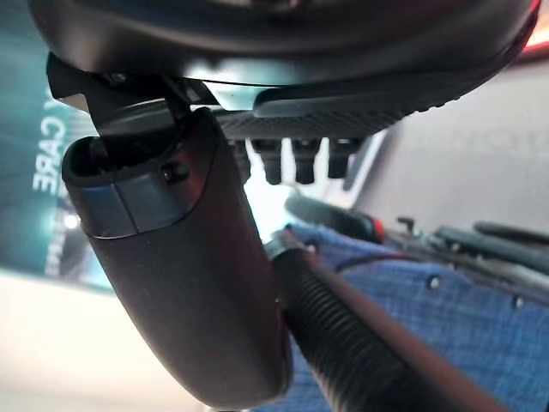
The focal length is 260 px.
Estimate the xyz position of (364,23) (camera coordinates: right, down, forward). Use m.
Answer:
(0.016, -0.033, 0.045)

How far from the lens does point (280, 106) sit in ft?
0.209

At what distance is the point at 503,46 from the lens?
0.052 m

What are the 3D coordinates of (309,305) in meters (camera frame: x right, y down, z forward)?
(0.011, 0.029, 0.083)

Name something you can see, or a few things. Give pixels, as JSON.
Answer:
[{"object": "grip", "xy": [360, 351]}]

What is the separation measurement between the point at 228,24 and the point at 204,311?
0.063 metres

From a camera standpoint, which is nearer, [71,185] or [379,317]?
[71,185]

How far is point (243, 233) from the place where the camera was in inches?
2.71

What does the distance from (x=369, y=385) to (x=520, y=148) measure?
0.837 m

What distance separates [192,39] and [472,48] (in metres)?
0.054

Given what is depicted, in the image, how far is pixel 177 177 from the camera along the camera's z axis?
0.054m

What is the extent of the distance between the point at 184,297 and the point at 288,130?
2.38 inches

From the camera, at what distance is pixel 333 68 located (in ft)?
0.170

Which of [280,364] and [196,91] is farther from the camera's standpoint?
[280,364]

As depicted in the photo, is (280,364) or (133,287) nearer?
(133,287)

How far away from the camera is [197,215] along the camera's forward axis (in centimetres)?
5.8

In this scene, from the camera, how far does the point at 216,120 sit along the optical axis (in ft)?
0.213

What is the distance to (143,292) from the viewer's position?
6.4 centimetres
